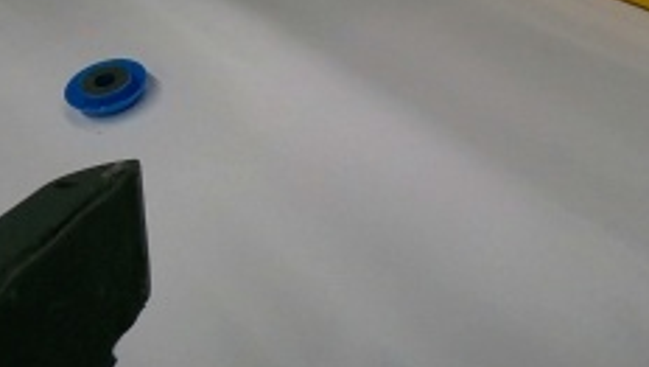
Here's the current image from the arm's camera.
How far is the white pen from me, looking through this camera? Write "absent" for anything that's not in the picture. absent
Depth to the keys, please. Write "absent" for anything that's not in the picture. absent
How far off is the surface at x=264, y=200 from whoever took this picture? The depth is 19.3 centimetres.
